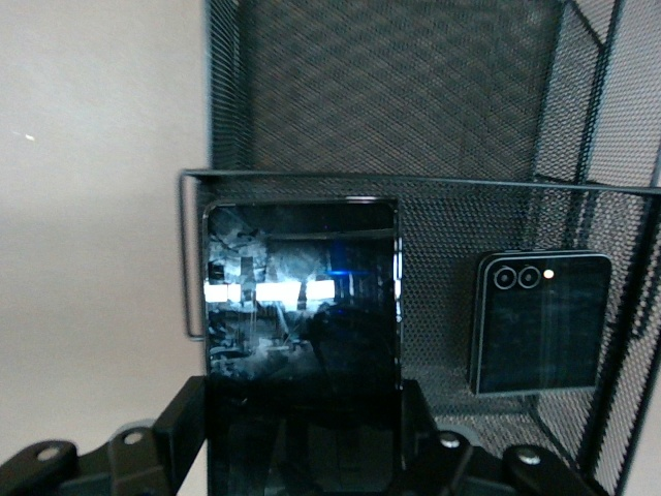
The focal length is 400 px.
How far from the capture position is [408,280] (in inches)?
10.91

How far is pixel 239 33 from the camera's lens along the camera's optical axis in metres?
0.291

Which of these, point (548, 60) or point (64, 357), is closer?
point (548, 60)

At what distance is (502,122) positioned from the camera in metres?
0.326

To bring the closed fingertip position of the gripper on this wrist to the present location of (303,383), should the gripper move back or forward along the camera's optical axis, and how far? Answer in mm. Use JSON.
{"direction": "back", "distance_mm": 25}

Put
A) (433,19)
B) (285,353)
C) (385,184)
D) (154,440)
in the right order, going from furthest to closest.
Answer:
(433,19) → (385,184) → (285,353) → (154,440)

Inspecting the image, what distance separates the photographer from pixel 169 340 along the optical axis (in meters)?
0.352

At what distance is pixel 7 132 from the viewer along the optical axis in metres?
0.299

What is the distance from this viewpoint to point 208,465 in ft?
0.461

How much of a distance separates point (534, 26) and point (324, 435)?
0.334 metres

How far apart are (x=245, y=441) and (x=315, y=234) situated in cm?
7.7

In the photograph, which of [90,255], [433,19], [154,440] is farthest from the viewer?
[90,255]

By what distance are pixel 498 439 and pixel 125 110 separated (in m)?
0.379

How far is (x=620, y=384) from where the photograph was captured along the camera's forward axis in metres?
0.240

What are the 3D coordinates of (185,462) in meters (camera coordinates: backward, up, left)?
(-0.125, -0.067, 0.047)

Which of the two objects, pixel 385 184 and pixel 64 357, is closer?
pixel 385 184

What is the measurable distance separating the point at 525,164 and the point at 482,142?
0.043 m

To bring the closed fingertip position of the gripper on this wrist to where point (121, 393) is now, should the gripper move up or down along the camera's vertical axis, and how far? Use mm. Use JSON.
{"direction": "down", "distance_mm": 71}

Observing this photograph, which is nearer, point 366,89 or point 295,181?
point 295,181

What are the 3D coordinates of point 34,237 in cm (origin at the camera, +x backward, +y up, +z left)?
(-32.0, 1.0, 24.1)

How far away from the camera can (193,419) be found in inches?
5.23

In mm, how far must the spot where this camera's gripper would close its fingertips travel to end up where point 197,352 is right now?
225

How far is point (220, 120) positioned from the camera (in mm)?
202

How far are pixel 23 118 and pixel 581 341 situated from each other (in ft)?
1.333

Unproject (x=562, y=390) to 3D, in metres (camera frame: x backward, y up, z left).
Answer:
(-0.224, -0.080, -0.130)

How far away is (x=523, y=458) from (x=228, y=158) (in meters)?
0.198

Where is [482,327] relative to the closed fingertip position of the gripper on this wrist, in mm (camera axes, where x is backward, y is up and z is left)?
(-49, 18, -91)
